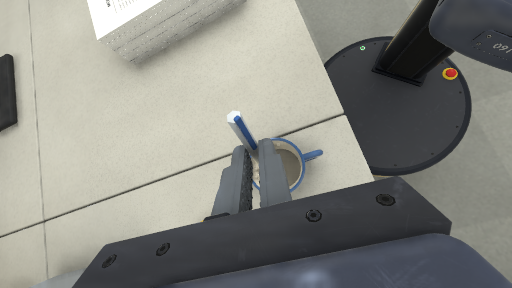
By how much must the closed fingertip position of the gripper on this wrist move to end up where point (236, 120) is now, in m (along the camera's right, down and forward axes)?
(-0.010, -0.020, -0.048)

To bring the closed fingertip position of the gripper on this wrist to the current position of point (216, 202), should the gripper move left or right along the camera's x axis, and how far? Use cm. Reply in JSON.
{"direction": "left", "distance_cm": 2.0}

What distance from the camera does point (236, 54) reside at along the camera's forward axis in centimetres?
40.7

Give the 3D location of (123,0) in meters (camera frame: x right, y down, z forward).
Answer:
(-0.256, -0.277, 0.374)

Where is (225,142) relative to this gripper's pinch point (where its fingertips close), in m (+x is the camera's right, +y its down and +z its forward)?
(-0.060, -0.010, 0.226)

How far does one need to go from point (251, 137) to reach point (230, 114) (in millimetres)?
22

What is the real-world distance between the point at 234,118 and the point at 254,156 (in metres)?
0.054

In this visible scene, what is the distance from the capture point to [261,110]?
37.6 centimetres

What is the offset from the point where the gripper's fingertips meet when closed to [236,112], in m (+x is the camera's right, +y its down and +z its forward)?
(-0.011, -0.026, -0.041)

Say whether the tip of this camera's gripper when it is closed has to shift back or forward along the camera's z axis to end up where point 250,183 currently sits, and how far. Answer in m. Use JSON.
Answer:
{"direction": "back", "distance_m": 0.029}

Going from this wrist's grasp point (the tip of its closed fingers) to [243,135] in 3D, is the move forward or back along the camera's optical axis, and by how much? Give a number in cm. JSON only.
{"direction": "back", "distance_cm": 3.2}

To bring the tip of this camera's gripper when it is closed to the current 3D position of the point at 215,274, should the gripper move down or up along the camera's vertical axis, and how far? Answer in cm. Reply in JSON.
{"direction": "down", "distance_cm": 2.9}

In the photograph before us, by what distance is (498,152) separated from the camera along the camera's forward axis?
87.0cm

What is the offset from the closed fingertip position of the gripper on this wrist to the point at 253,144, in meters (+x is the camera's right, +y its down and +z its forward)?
(-0.001, -0.007, -0.021)

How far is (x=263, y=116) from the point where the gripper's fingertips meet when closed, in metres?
0.226

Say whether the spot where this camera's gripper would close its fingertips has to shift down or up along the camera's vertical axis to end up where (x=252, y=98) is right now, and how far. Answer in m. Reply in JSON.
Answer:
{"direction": "up", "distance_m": 0.097}

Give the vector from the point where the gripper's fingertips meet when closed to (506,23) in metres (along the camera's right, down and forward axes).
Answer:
(0.265, -0.134, 0.048)

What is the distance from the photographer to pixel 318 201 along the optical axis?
0.062m

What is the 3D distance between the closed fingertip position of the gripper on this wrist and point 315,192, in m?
0.219
